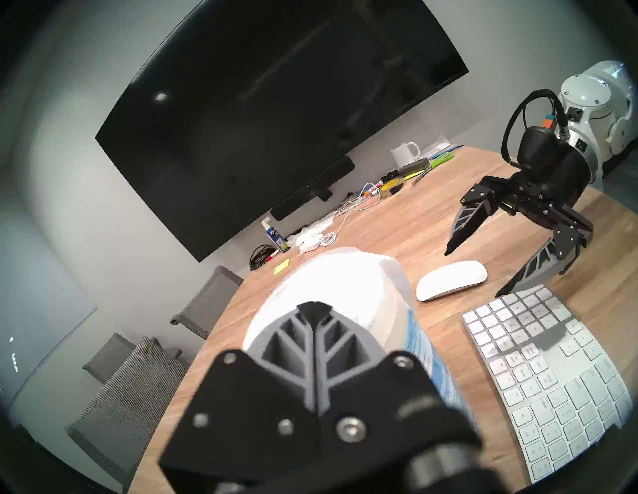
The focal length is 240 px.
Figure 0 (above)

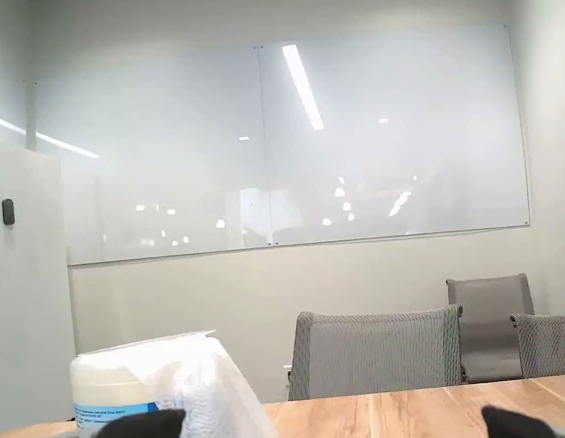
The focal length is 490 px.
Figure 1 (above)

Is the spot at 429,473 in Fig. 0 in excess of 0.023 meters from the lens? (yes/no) yes
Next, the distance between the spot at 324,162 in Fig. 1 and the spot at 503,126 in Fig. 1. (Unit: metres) About 1.046 meters, straight-line.
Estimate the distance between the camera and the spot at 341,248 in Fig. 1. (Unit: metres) The depth is 2.784 meters.
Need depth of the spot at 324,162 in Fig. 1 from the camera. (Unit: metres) About 2.865 meters from the camera.
